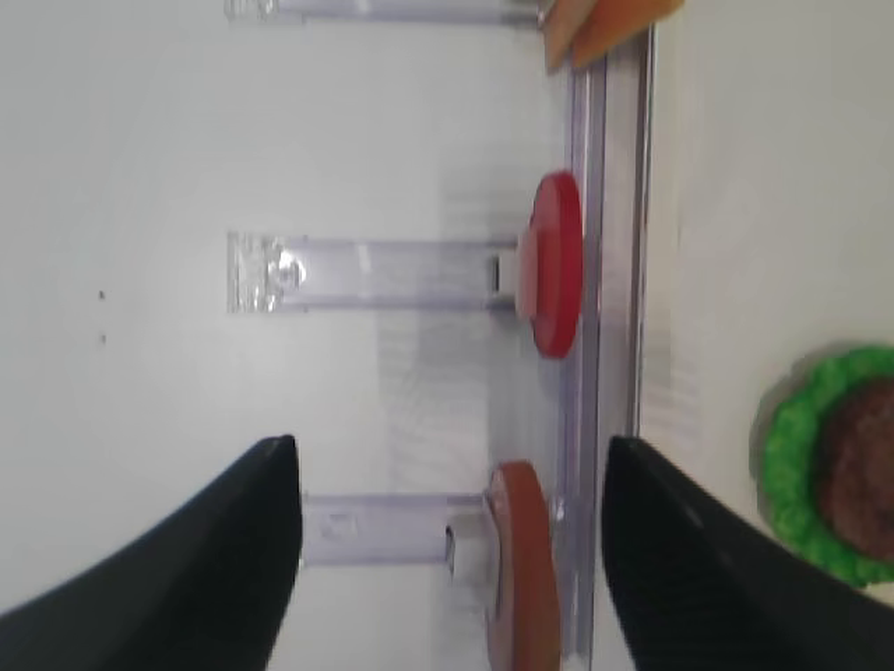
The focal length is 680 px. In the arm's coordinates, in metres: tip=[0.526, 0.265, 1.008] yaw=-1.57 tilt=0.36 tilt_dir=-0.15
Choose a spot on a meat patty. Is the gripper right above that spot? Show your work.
Meat patty: at (855, 455)
Going straight down, the gripper lands at: (420, 350)
Error right in the image ≈ 0.203 m
Error up in the image ≈ -0.047 m
Image right, in the arm's axes = (cos(yaw), sin(yaw)) = (cos(-1.57), sin(-1.57)) = (0.001, -1.000)
Image up, in the arm's axes = (-sin(yaw), cos(yaw)) = (1.000, 0.001)
Move = error right · image right + error up · image up = 0.203 · (0.001, -1.000) + (-0.047) · (1.000, 0.001) = (-0.047, -0.203) m
Target = tip + move = (0.526, 0.265) + (-0.047, -0.203) = (0.479, 0.062) m
Length of the move = √((-0.047)² + (-0.203)²) = 0.208 m
Lined up (within 0.02 m)? 0.208 ≥ 0.02, so no
